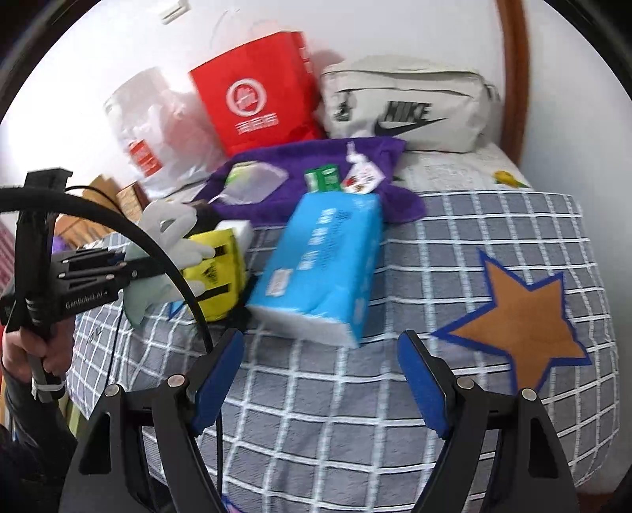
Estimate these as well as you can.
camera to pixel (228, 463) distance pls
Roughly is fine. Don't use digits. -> Sixteen centimetres.
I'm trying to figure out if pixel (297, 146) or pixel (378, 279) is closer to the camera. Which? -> Pixel (378, 279).
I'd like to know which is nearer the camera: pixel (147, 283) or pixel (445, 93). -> Pixel (147, 283).
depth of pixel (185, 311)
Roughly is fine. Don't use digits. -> Twenty-eight centimetres.
